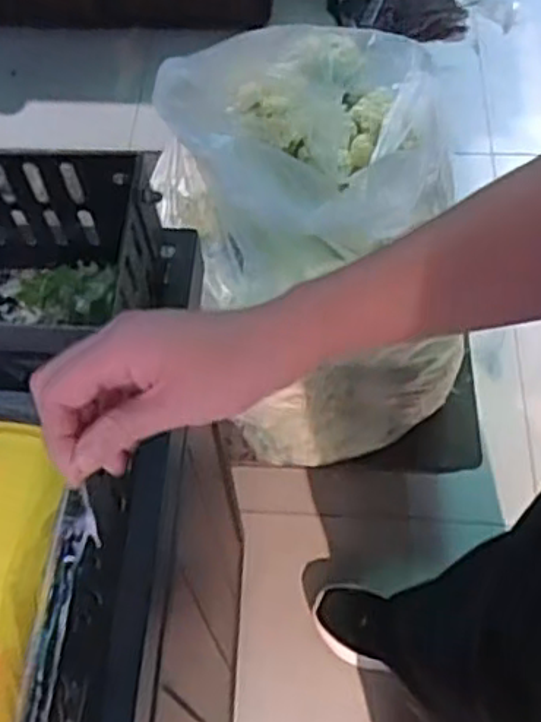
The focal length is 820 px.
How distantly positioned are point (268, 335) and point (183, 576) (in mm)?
833

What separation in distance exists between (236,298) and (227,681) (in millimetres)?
511

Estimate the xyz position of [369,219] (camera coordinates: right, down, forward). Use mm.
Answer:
(105, -151, 871)

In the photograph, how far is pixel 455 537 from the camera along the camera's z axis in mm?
1362

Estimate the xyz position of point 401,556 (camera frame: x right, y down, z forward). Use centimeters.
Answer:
(20.5, 30.1, 136.1)

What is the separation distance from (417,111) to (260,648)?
32.37 inches

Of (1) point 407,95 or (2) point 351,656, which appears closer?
(1) point 407,95

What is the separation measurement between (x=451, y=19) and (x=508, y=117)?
282 millimetres

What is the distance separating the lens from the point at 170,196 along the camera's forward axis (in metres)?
1.13

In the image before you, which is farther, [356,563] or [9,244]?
[356,563]

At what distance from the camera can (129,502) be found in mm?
543

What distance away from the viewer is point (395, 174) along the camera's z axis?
3.126 ft

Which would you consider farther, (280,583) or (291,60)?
(280,583)

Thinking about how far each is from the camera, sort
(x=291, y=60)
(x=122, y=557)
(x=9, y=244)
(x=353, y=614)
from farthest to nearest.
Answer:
(x=353, y=614)
(x=291, y=60)
(x=9, y=244)
(x=122, y=557)

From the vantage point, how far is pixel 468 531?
1.36 metres

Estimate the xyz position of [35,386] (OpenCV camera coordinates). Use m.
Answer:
(-0.115, 0.012, 0.405)

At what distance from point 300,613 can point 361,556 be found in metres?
0.13

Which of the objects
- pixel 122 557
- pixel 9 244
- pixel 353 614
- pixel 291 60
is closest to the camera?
pixel 122 557

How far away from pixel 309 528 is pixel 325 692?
233 millimetres

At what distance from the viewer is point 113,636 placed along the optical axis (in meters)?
0.51

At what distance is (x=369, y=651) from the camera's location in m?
1.25

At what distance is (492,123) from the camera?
1.73m

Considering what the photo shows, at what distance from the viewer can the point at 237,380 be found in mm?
398
